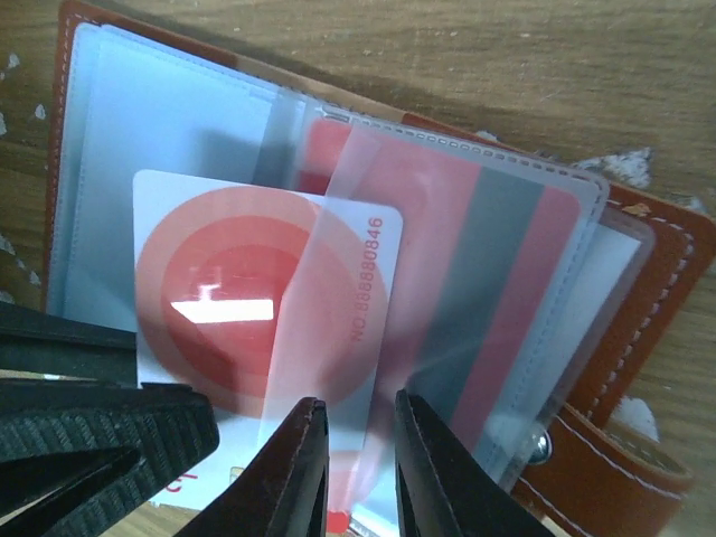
(1) Is it the case that the point at (606, 461) is closer to the camera than the point at (62, 181)?
Solution: Yes
(2) Going by depth from the camera, is the point at (397, 236) the nearer one relative to the point at (47, 218)?
Solution: Yes
(3) Please report the distance between the lens and the point at (71, 408). (Unit: inches)
Solution: 3.0in
(4) Tell me if the point at (667, 88) is beyond 6in from the camera.
Solution: No
(5) Measure the point at (47, 218) to the point at (606, 461), straight line. (Unit: inches)
Solution: 6.6in
